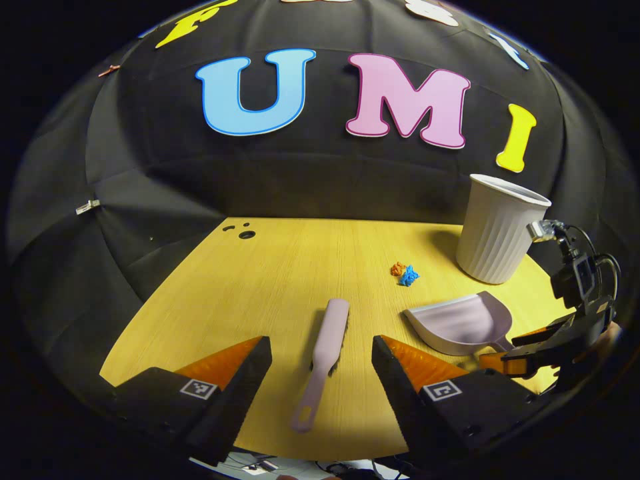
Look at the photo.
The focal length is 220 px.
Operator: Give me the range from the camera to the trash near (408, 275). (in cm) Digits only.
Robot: 43.5
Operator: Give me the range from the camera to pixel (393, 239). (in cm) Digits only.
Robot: 62.1
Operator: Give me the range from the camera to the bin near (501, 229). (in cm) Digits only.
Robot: 32.4
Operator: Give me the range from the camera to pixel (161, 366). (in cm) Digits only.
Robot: 22.2
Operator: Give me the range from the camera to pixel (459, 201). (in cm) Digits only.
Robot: 61.9
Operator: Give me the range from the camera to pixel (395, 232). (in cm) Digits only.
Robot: 66.1
